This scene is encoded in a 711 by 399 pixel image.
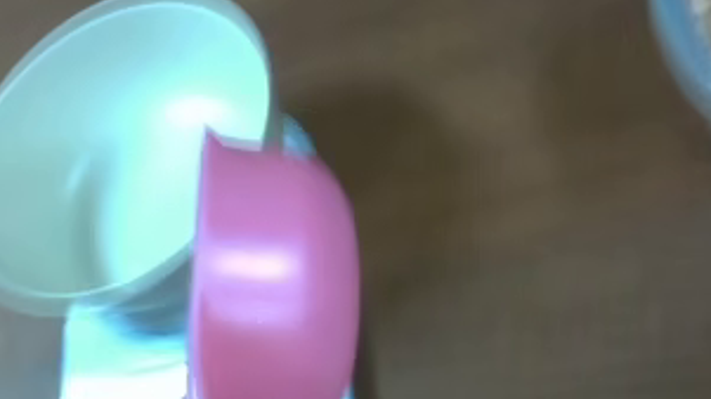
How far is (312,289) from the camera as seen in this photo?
0.133 meters

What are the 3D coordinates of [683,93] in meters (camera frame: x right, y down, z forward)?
(0.149, -0.048, 0.385)

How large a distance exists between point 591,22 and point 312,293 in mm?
331

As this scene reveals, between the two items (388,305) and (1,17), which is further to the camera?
(1,17)

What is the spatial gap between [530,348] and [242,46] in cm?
18.9

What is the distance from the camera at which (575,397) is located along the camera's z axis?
333 millimetres

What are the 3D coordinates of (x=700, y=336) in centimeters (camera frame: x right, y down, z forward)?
(13.7, 5.6, 33.1)

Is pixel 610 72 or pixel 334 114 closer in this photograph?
pixel 610 72

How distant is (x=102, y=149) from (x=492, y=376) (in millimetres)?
237

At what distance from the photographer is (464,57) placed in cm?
43.5

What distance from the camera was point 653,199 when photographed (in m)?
0.364

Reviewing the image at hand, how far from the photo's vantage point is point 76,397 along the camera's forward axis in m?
0.381

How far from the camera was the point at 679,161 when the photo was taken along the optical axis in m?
0.370

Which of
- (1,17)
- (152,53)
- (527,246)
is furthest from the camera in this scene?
(1,17)

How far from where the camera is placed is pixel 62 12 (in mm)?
576

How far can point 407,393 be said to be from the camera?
354 mm

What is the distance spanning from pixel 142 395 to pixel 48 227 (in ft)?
0.335

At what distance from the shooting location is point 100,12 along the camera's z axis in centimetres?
38.7

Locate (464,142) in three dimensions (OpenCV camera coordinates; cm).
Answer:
(5.3, -2.8, 40.9)

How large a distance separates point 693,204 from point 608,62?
0.286 feet

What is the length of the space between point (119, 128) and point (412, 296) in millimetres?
185

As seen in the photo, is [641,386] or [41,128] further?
[41,128]

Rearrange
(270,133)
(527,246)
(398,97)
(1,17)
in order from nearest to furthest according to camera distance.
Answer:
1. (270,133)
2. (527,246)
3. (398,97)
4. (1,17)
